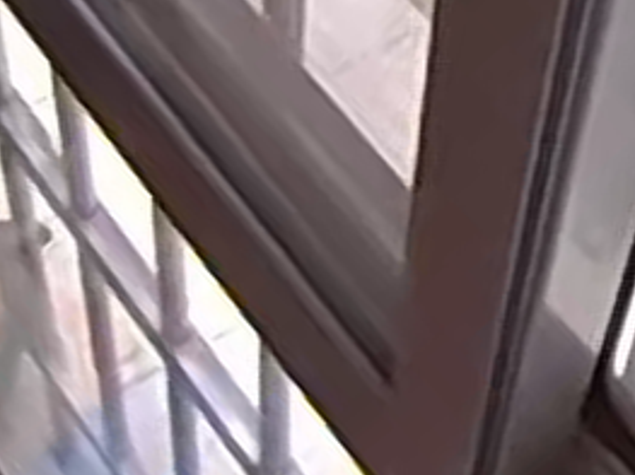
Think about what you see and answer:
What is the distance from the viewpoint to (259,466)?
1.105 meters

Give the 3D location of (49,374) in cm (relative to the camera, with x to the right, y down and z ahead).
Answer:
(-23.6, 12.1, 158.6)

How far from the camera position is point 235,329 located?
114.3 centimetres

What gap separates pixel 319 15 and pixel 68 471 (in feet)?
2.944

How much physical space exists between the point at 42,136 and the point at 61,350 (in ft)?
1.298

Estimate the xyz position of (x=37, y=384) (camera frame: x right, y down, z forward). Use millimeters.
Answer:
(-247, 130, 1589)

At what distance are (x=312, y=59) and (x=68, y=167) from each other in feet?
1.486

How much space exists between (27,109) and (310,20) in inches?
20.88

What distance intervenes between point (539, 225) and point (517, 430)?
4.55 inches

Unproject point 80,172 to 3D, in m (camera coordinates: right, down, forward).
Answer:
(-0.156, -0.043, 1.193)

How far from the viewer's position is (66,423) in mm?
1588

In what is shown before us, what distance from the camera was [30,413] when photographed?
1592mm

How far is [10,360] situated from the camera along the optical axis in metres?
1.598

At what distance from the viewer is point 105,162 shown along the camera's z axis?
1173 millimetres

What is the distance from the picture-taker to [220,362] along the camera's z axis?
115.0cm

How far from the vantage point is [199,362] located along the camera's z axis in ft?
3.782

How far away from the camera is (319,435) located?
3.564ft
